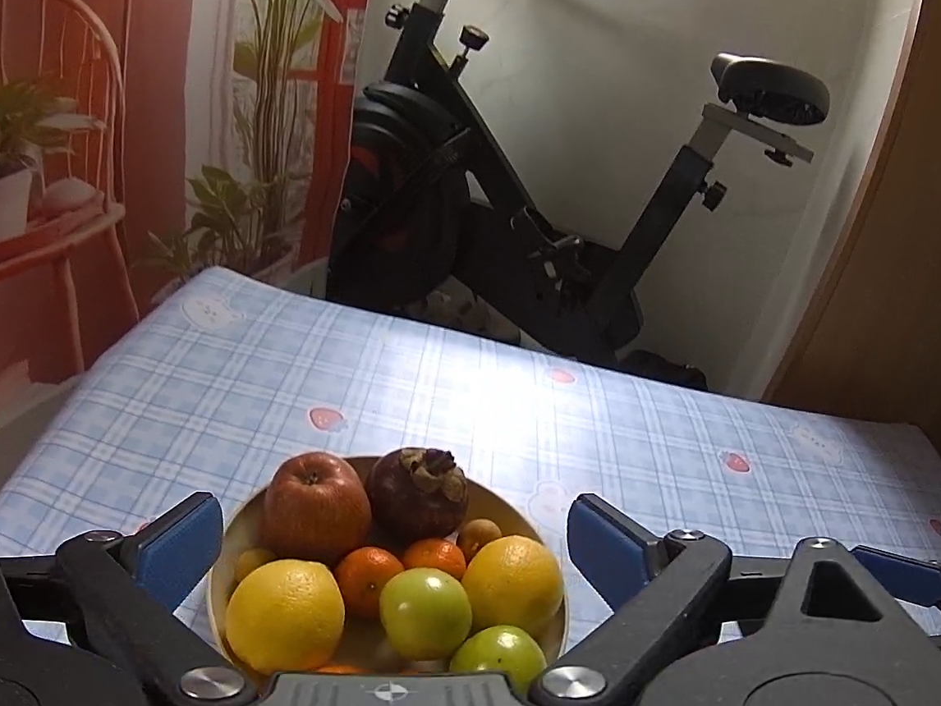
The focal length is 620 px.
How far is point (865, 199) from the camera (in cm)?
52.3
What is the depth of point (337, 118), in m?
1.09
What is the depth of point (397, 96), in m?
1.14
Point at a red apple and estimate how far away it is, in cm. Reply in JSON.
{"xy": [315, 502], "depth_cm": 30.9}
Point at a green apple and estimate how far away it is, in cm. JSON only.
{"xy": [425, 610], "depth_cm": 26.8}
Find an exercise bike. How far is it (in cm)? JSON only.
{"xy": [411, 224], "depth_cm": 126.9}
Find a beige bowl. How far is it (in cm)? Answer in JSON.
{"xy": [365, 647], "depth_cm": 29.6}
